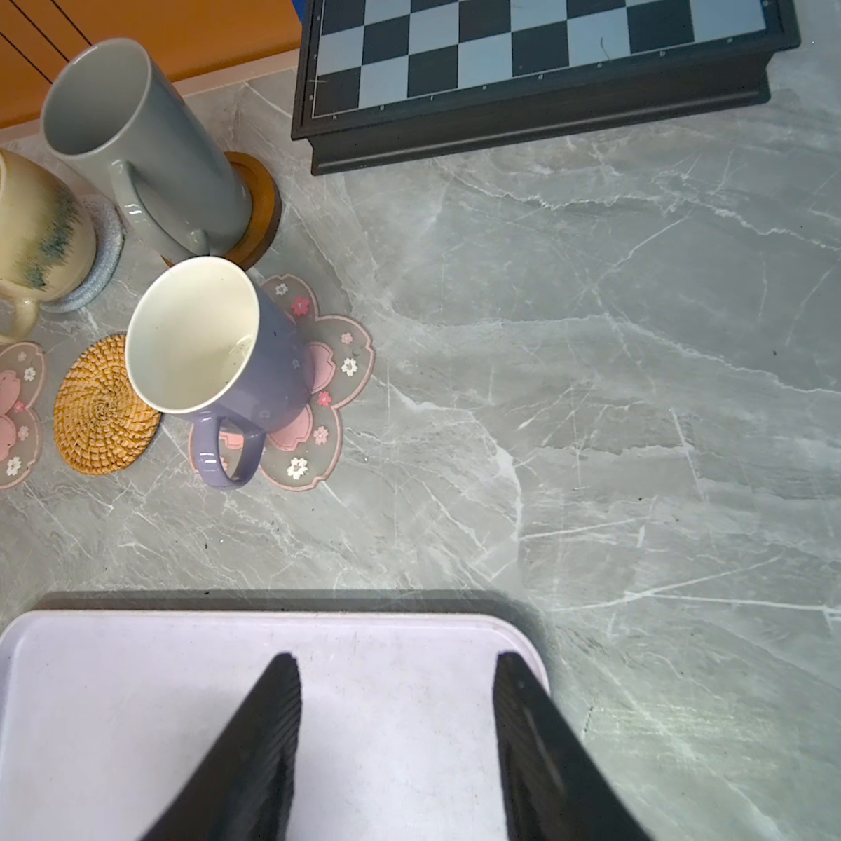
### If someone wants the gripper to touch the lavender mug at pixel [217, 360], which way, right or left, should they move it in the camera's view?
Left

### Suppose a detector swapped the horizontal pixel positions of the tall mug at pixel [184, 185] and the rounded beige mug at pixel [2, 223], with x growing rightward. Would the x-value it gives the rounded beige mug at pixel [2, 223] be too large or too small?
Too large

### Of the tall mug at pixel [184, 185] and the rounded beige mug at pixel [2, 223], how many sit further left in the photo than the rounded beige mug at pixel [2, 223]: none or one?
None

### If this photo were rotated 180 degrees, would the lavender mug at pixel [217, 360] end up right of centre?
Yes

